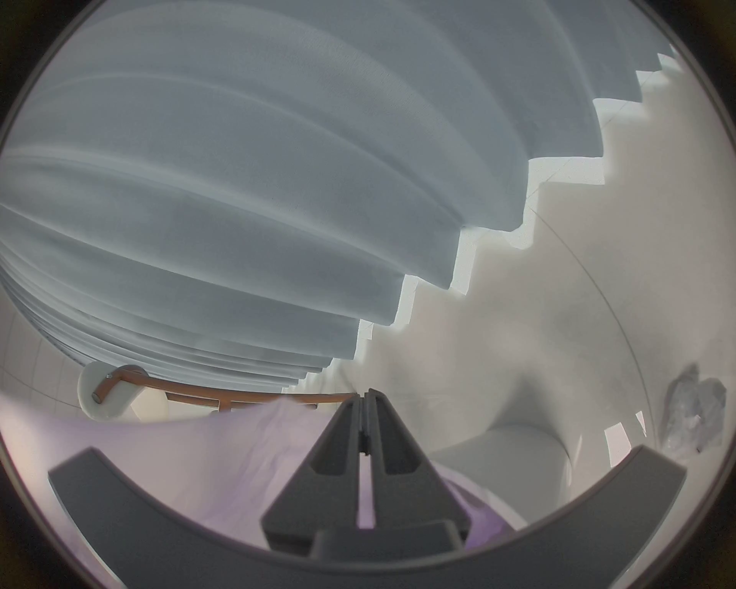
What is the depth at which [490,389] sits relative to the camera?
0.929ft

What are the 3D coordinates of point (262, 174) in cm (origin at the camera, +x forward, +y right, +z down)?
(18.1, -11.5, -13.2)

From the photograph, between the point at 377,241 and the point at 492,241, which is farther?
the point at 492,241

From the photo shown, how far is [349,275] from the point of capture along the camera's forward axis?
0.416 m

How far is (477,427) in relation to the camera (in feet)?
0.921

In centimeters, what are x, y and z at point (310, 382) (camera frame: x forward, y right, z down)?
(91.2, -28.4, 42.8)

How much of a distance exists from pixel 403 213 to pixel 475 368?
28.9cm

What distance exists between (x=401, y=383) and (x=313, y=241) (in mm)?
383

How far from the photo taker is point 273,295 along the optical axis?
35.1 cm

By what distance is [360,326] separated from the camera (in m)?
0.646

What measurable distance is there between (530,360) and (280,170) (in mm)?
421

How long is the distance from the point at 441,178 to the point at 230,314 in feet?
1.706

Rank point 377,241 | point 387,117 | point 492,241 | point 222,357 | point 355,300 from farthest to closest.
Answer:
point 222,357 > point 355,300 > point 492,241 > point 377,241 > point 387,117

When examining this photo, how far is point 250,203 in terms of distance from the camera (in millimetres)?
184

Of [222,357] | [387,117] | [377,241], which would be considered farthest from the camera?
[222,357]

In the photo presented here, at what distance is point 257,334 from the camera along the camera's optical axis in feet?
1.524

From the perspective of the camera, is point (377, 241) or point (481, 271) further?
point (481, 271)

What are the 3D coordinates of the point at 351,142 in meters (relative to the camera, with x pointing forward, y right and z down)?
(0.212, -0.021, -0.193)

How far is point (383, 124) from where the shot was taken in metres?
0.177

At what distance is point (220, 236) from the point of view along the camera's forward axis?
0.284 metres

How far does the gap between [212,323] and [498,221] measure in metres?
0.650

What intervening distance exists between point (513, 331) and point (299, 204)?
1.174 feet

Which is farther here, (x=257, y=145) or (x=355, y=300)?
(x=355, y=300)
